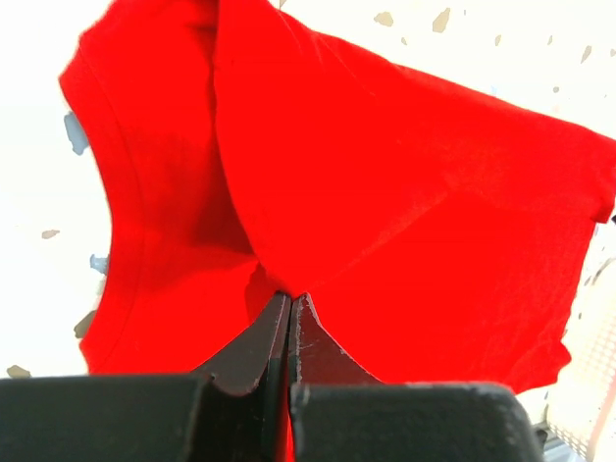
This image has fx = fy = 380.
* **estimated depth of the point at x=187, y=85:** 21.5 centimeters
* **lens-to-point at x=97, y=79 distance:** 19.3 centimeters
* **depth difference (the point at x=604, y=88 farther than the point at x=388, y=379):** 6.2 centimeters
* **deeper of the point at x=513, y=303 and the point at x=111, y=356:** the point at x=513, y=303
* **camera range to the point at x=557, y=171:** 41.7 centimeters
